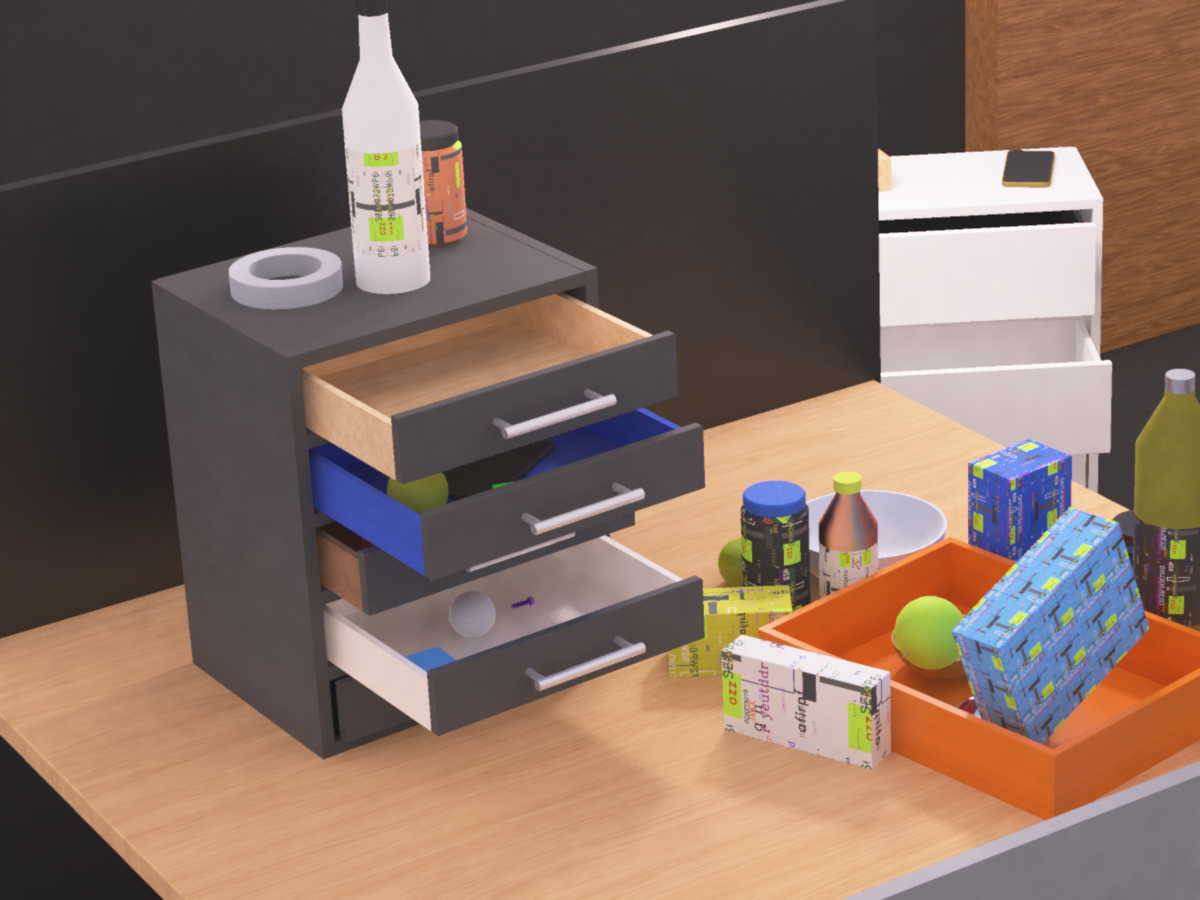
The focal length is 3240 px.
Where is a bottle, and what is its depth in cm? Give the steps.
Pixel: (384, 165)
Edge pixels: (345, 149), (420, 143)
Size in pixels = sqrt((420 - 345)^2 + (149 - 143)^2) = 75 px
Actual size: about 7.5 cm
Distance from the camera = focal length * actual size / size in pixels = 3240 * 7.5 / 75 = 324.0 cm
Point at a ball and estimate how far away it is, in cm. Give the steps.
Pixel: (472, 614)
Edge pixels: (472, 591), (472, 637)
Size in pixels = 637 - 591 = 46 px
Actual size: about 4.7 cm
Distance from the camera = focal length * actual size / size in pixels = 3240 * 4.7 / 46 = 331.0 cm
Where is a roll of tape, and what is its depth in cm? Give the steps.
Pixel: (289, 291)
Edge pixels: (230, 282), (341, 273)
Size in pixels = sqrt((341 - 230)^2 + (282 - 273)^2) = 111 px
Actual size: about 11.2 cm
Distance from the camera = focal length * actual size / size in pixels = 3240 * 11.2 / 111 = 326.9 cm
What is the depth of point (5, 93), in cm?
628.1
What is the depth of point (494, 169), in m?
3.76
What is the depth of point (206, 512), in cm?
339.6
